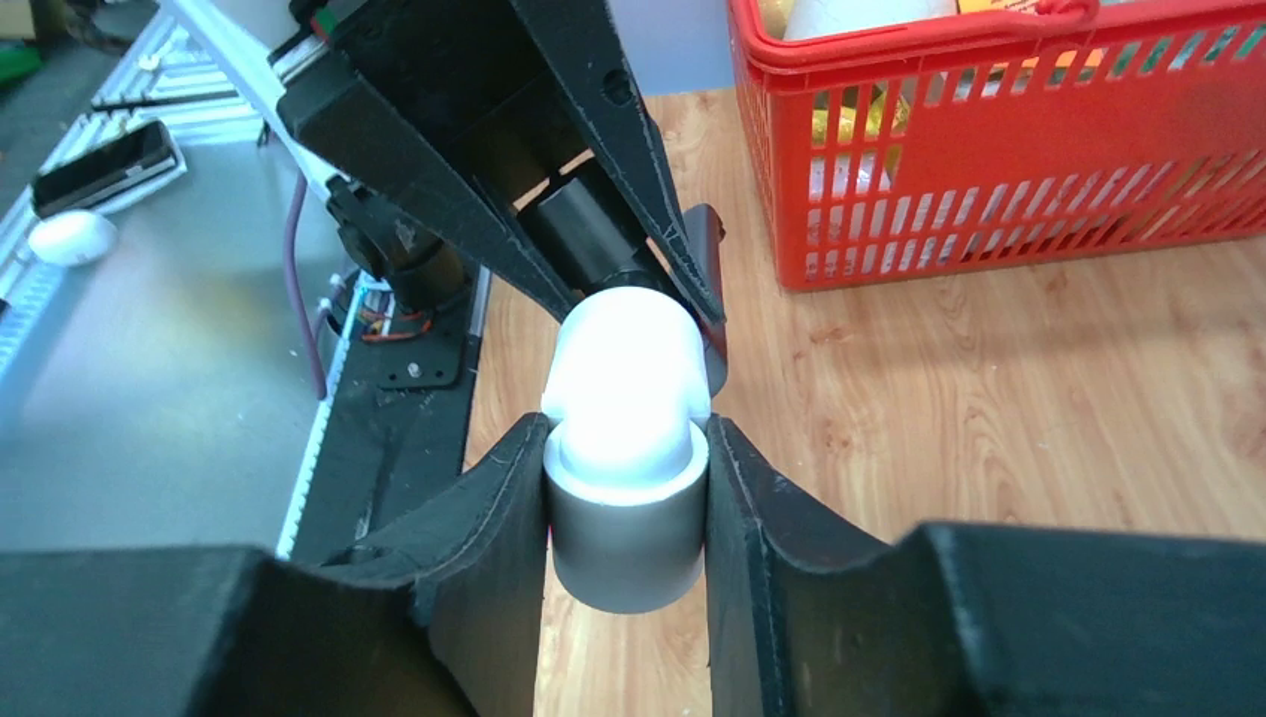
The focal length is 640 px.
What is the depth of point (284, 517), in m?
0.475
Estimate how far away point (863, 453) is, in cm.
44.5
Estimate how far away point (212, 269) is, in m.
0.632
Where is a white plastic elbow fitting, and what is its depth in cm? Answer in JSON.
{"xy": [626, 402], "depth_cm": 12.5}
